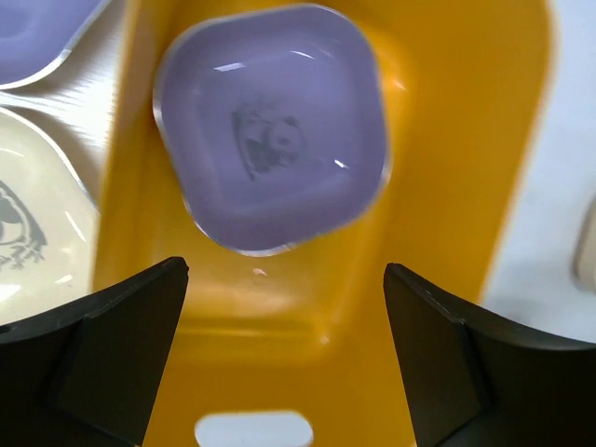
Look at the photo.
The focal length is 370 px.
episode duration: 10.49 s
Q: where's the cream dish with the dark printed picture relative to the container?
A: next to it, on the left
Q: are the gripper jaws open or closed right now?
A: open
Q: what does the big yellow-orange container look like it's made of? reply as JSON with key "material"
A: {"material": "plastic"}
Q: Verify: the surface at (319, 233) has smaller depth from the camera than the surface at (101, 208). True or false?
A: False
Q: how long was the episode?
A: The episode lasted 10.49 s.
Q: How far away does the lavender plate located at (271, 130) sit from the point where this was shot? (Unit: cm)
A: The lavender plate located at (271, 130) sits 25.7 centimeters from the camera.
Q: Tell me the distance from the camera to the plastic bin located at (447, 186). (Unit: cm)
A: Seen from the camera, the plastic bin located at (447, 186) lies at a depth of 24.7 centimeters.
